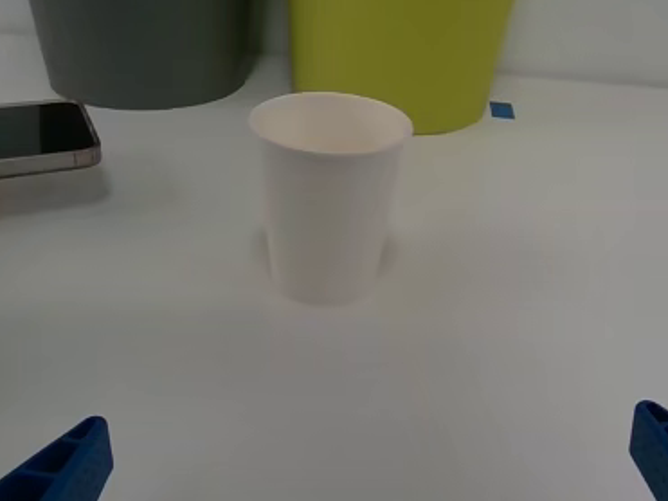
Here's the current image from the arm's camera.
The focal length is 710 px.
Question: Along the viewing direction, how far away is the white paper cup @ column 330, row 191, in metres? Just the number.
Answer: 0.290

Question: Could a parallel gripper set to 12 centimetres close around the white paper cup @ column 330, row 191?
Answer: Yes

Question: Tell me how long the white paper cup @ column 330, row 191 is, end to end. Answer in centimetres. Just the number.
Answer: 10.1

